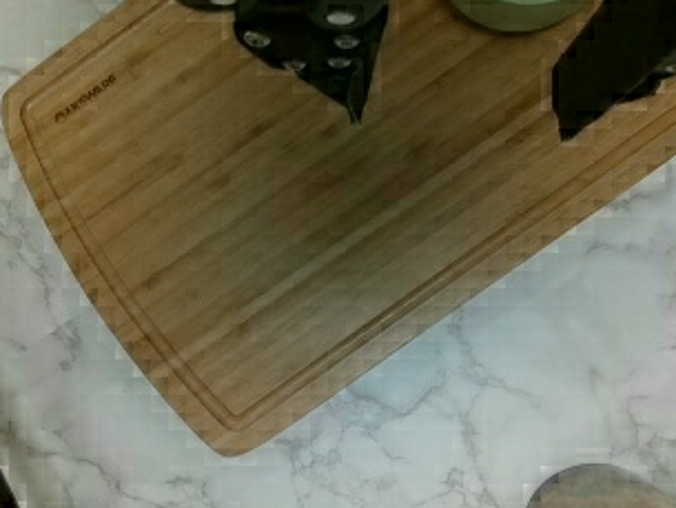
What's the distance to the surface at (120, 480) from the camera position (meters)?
0.446 m.
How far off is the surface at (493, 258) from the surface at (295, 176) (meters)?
0.134 m.
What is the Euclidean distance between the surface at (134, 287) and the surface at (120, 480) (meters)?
0.126 m.
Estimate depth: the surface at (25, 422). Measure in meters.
0.455 m.
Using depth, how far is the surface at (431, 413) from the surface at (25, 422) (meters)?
0.268 m.
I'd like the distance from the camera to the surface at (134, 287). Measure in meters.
0.439 m.
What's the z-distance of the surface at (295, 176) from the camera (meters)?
0.436 m.
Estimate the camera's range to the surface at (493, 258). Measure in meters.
0.425 m.
